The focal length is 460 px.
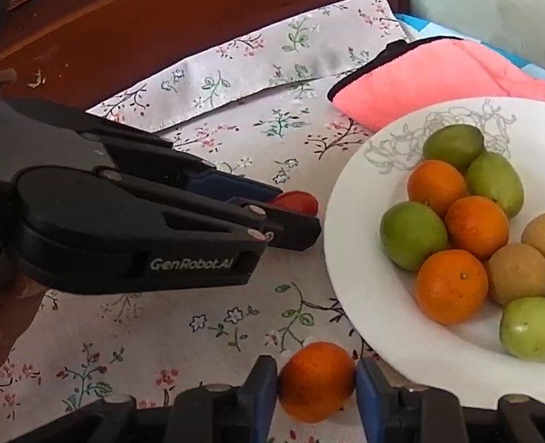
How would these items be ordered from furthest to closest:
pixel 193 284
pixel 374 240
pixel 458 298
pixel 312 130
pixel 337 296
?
pixel 312 130 → pixel 374 240 → pixel 337 296 → pixel 458 298 → pixel 193 284

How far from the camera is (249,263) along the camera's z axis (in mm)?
150

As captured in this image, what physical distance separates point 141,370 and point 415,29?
392mm

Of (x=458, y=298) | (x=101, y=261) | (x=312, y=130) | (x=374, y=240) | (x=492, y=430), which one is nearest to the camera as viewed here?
(x=492, y=430)

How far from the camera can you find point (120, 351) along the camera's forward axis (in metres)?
0.221

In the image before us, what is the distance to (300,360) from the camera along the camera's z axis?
13.4 cm

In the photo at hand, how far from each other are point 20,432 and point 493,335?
237 millimetres

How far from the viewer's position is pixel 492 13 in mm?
373

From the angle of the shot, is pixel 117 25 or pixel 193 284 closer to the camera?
pixel 193 284

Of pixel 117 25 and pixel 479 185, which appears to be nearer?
pixel 479 185

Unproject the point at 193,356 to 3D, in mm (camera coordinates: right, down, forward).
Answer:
(-38, 63, 210)

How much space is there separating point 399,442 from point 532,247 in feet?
0.412

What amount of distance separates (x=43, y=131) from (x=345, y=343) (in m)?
0.152

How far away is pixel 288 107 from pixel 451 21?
0.226 metres

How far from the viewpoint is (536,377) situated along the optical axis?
15.1 centimetres

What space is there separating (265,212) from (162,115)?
0.702 feet

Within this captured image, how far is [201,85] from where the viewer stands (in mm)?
368

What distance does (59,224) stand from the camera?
10.6 cm

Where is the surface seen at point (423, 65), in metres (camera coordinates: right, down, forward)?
(0.104, -0.112, 0.300)

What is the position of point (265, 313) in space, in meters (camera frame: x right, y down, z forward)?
(-0.003, 0.044, 0.217)

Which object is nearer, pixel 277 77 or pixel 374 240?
pixel 374 240

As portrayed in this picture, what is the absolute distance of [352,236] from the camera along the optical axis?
22.2cm

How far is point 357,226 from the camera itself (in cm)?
22.6
